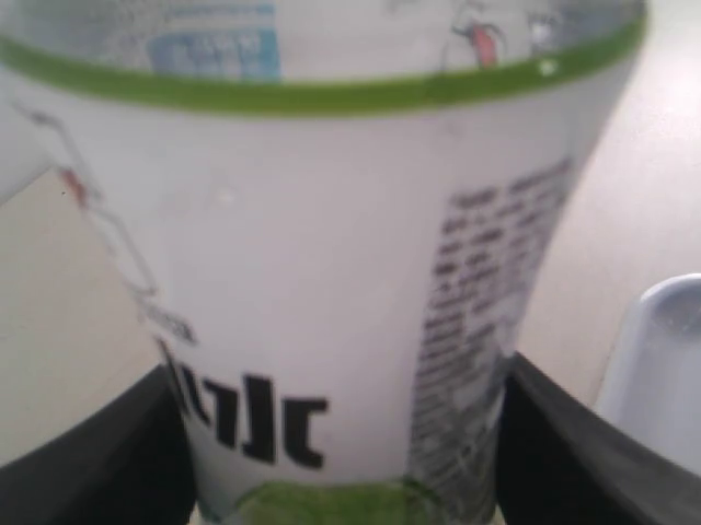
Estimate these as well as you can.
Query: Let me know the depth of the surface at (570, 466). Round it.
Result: roughly 3 in
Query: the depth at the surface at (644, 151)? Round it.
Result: roughly 10 in
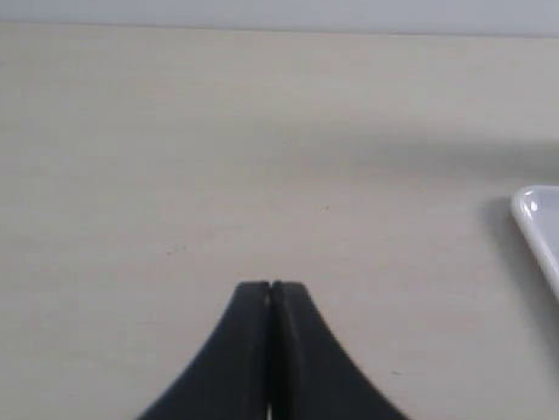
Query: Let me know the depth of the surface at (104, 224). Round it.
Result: roughly 16 in
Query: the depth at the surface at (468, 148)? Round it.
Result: roughly 20 in
